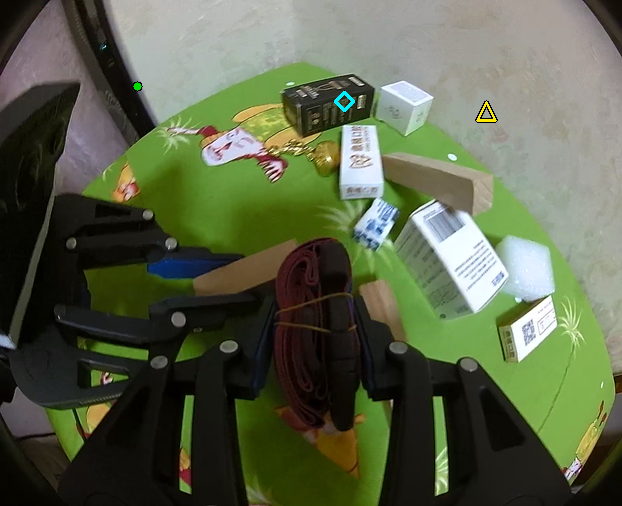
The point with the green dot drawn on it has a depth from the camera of 18.1 centimeters.
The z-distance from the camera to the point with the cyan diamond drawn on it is 19.0 centimeters.
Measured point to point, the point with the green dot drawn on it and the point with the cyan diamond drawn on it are 24.8 centimeters apart.
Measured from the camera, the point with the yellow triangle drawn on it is 16.3 centimeters away.
